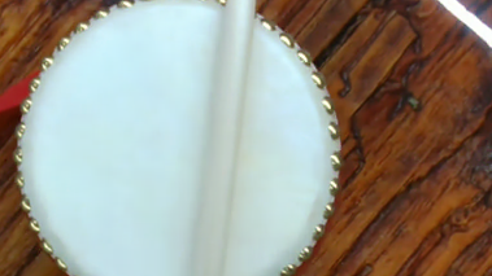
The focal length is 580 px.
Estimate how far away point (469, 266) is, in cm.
40.7
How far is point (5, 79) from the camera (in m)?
0.40
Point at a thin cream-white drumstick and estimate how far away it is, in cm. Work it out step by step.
Position in the image: (238, 17)
Endpoints: (201, 180), (232, 183)
Size in pixels = sqrt((232 - 201)^2 + (183 - 180)^2) = 31 px
True size: about 1.5 cm
Distance = focal length * true size / size in pixels = 580 * 1.5 / 31 = 28.1 cm
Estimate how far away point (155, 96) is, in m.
0.29
